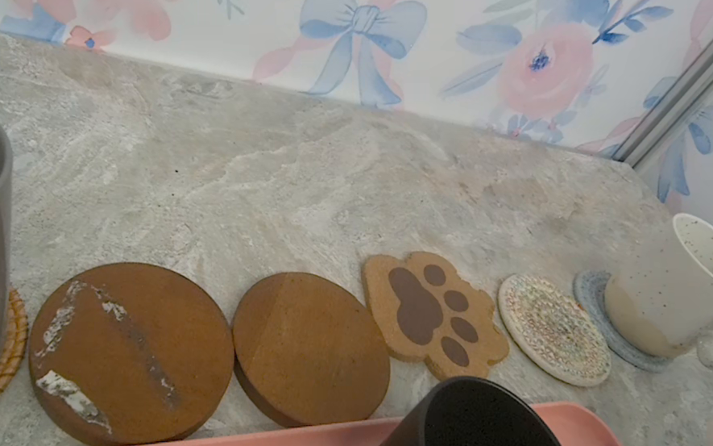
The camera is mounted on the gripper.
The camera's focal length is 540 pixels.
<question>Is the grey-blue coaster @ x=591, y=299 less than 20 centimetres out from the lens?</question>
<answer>no</answer>
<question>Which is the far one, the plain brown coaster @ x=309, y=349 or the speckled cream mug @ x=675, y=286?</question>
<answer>My answer is the speckled cream mug.</answer>
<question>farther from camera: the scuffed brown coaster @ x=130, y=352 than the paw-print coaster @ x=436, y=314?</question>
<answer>no</answer>
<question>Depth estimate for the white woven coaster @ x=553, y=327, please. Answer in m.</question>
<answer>0.476 metres.</answer>
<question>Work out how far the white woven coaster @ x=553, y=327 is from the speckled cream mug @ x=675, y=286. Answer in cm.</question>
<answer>It's about 10.0 centimetres.</answer>
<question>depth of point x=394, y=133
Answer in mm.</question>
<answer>599 millimetres or so.</answer>
